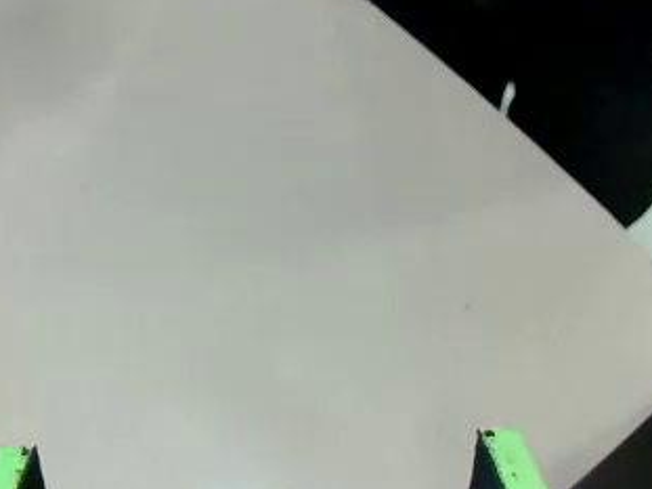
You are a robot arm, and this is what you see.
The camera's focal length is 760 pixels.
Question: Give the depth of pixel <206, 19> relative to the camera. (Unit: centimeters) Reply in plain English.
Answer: Measured from the camera, pixel <206, 19> is 44.5 cm away.

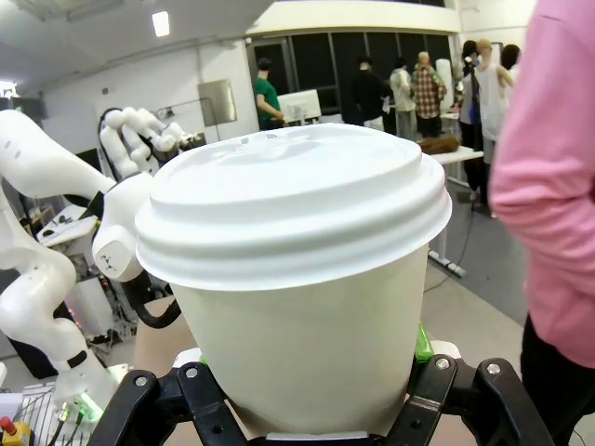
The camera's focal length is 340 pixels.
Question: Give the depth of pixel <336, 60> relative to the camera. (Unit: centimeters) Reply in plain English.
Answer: Measured from the camera, pixel <336, 60> is 601.0 cm away.

